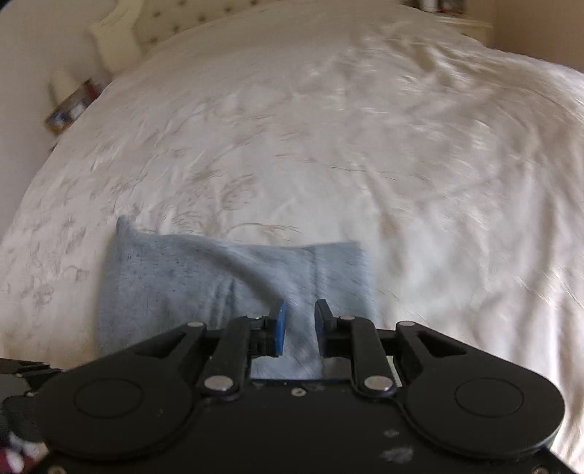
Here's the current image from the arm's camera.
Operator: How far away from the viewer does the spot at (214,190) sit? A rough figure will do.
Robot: 0.33 m
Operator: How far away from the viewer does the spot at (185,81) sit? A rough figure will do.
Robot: 0.68 m
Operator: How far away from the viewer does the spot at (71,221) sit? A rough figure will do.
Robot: 0.39 m
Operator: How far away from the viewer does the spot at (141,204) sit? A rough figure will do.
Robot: 0.36 m
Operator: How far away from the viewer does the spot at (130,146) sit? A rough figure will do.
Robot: 0.49 m
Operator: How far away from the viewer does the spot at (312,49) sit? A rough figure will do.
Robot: 0.63 m
